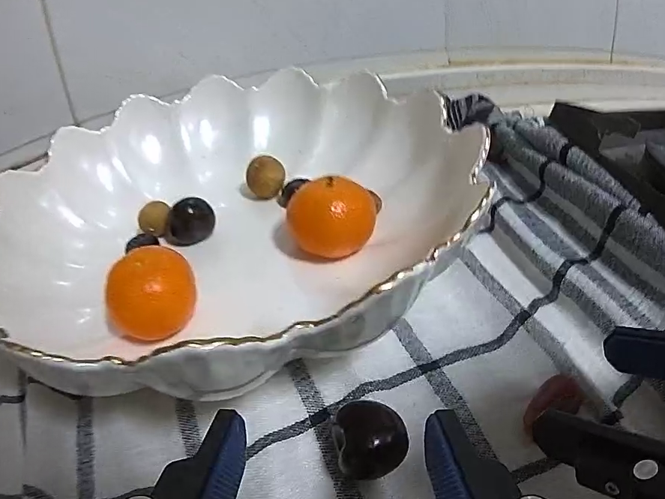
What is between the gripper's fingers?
A dark, shiny, round fruit.
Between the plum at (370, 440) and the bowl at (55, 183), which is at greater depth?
the bowl
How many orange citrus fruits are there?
Two.
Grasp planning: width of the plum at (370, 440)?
2.6 centimeters
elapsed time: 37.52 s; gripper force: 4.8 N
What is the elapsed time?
The elapsed time is 37.52 s.
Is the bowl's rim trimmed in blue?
No, it's trimmed in gold.
